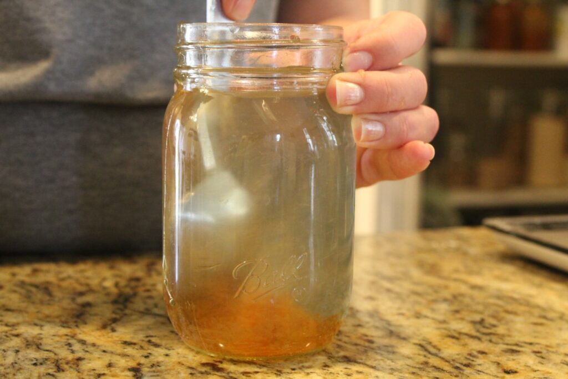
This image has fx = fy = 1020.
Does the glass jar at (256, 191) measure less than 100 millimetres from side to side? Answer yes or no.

Yes.

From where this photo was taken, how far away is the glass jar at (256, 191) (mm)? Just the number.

391

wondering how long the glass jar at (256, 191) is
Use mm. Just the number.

129

